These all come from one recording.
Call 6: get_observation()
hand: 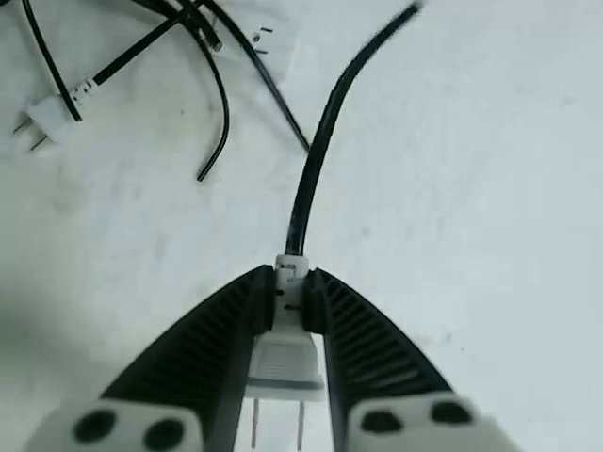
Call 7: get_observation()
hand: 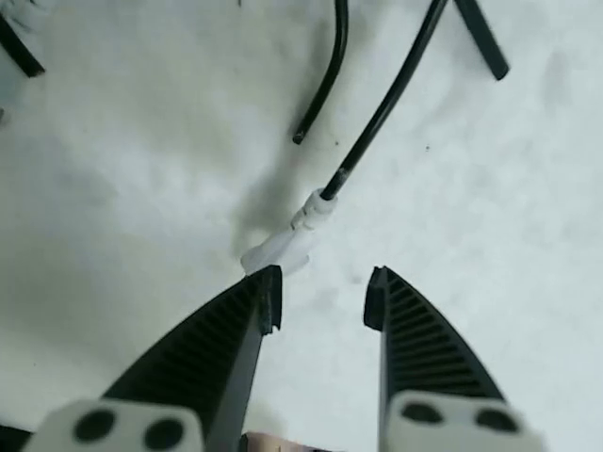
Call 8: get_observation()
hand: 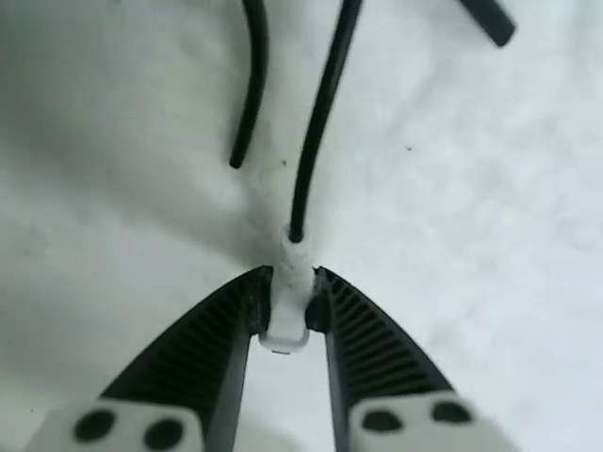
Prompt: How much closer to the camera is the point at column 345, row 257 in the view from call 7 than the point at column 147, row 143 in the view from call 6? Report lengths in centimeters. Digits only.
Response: 9.3

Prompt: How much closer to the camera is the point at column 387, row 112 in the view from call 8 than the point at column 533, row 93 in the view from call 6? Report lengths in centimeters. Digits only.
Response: 19.2

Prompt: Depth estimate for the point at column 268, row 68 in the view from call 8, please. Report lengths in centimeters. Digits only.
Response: 9.2

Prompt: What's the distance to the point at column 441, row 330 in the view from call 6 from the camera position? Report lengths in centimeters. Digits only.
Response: 29.8

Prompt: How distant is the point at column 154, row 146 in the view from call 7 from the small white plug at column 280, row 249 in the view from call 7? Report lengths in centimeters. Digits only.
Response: 5.5

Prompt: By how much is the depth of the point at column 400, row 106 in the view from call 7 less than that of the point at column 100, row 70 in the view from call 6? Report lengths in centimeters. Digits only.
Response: 11.5

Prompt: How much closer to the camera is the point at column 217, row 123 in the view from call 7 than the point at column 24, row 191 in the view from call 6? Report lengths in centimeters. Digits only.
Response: 11.1

